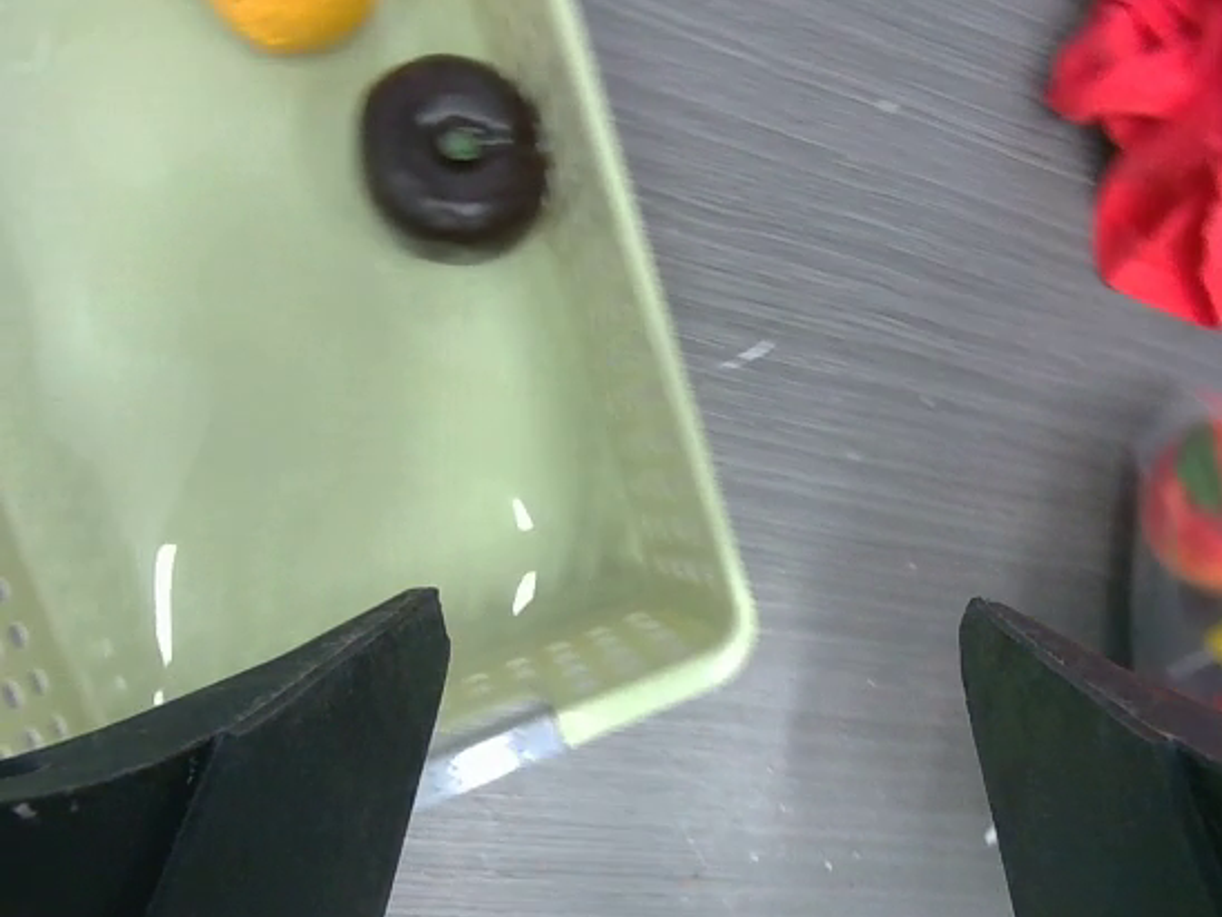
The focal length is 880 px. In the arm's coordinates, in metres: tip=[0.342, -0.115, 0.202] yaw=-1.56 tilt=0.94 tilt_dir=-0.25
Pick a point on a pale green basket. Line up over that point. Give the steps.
Pale green basket: pixel (275, 420)
Where the gripper would land: (538, 561)
Error right in the picture ≈ -0.089 m
Error up in the picture ≈ 0.048 m
Picture right, in the arm's axes = (cos(yaw), sin(yaw)) = (cos(-1.56), sin(-1.56)) = (0.011, -1.000)
Picture up, in the arm's axes = (-sin(yaw), cos(yaw)) = (1.000, 0.011)
Move = error right * picture right + error up * picture up = -0.089 * (0.011, -1.000) + 0.048 * (1.000, 0.011) = (0.047, 0.090) m
Goal = tip + move = (0.342, -0.115) + (0.047, 0.090) = (0.389, -0.025) m
Length of the move = sqrt(0.047^2 + 0.090^2) = 0.102 m
Lined up before the move (within 0.02 m)? 0.102 >= 0.02, so no
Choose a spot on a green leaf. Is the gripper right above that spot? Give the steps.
Green leaf: pixel (1196, 465)
Where the gripper would land: (538, 561)
Error right in the picture ≈ 0.253 m
Error up in the picture ≈ 0.040 m
Picture right, in the arm's axes = (cos(yaw), sin(yaw)) = (cos(-1.56), sin(-1.56)) = (0.011, -1.000)
Picture up, in the arm's axes = (-sin(yaw), cos(yaw)) = (1.000, 0.011)
Move = error right * picture right + error up * picture up = 0.253 * (0.011, -1.000) + 0.040 * (1.000, 0.011) = (0.043, -0.253) m
Goal = tip + move = (0.342, -0.115) + (0.043, -0.253) = (0.385, -0.368) m
Length of the move = sqrt(0.043^2 + (-0.253)^2) = 0.257 m
Lined up (within 0.02 m)? 0.257 >= 0.02, so no
